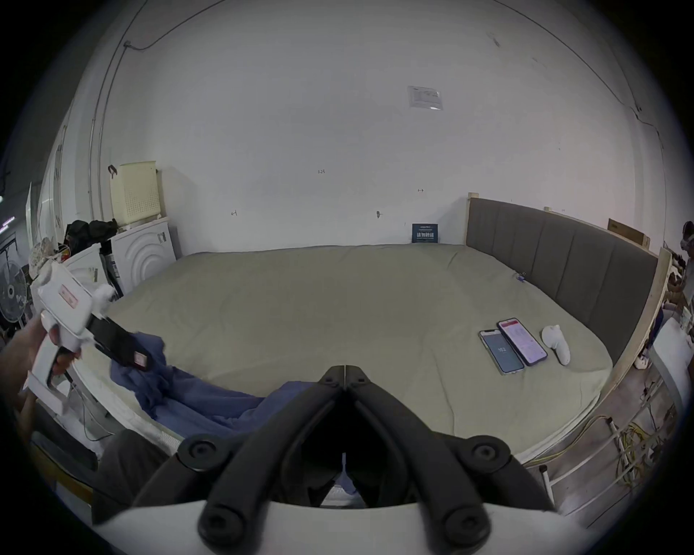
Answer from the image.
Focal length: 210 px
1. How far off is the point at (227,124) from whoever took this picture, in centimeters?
Around 97.5 cm.
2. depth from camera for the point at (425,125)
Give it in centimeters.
I'd estimate 97.8 cm.
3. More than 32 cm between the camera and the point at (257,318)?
Yes.
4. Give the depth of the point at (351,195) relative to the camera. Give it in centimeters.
118.3 cm, roughly.
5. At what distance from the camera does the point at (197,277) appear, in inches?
I'd say 33.2 in.
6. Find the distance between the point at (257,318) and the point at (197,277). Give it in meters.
About 0.574 m, straight-line.
